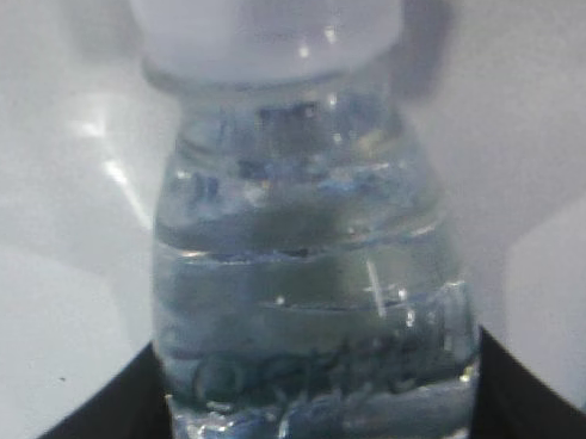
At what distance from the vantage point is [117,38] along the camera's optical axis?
3.95 inches

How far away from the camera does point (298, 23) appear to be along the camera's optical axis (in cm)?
9.8

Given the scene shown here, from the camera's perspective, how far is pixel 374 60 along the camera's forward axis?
103mm

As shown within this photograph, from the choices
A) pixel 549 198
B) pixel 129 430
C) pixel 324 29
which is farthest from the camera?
pixel 549 198

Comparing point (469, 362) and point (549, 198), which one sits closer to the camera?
point (469, 362)

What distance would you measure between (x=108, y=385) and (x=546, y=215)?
0.092 m

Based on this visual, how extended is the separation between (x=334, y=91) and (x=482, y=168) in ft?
0.118

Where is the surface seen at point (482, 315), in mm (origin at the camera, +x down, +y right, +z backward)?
(23, 46, -142)

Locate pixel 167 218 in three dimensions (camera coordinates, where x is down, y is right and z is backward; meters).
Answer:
(0.000, -0.025, -0.117)

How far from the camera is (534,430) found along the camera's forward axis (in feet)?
0.250

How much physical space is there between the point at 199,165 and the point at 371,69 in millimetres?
36

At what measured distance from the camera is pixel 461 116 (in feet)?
0.362

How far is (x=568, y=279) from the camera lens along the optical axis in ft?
0.445

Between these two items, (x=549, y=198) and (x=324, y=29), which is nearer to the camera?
(x=324, y=29)

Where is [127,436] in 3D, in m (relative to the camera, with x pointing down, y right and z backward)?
(0.027, -0.021, -0.076)

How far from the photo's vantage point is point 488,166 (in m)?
0.117

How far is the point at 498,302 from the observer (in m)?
0.139

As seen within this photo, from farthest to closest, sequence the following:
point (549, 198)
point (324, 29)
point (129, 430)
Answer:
1. point (549, 198)
2. point (324, 29)
3. point (129, 430)

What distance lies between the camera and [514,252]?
0.428 feet

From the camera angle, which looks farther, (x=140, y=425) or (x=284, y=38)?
(x=284, y=38)

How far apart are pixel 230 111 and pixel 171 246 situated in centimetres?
3.0

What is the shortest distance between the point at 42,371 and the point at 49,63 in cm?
8.1
